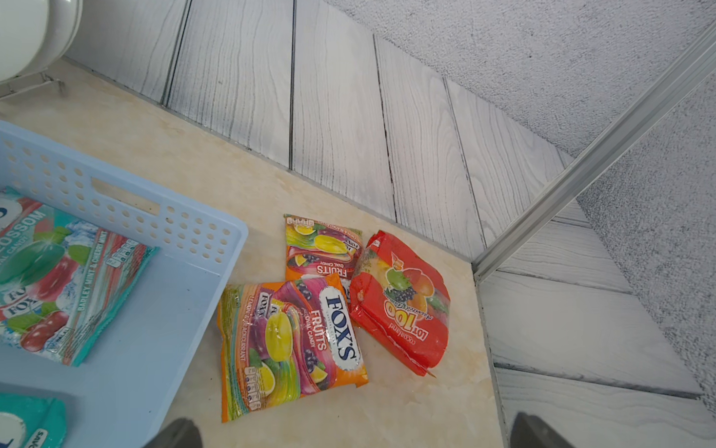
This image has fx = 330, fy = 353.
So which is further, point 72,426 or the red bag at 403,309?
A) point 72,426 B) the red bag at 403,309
B
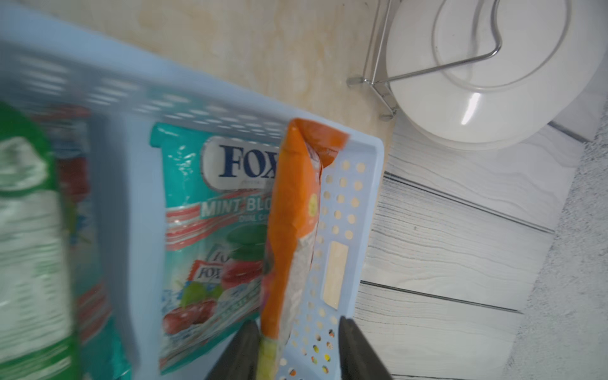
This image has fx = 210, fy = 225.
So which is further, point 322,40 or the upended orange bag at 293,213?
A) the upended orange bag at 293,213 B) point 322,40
B
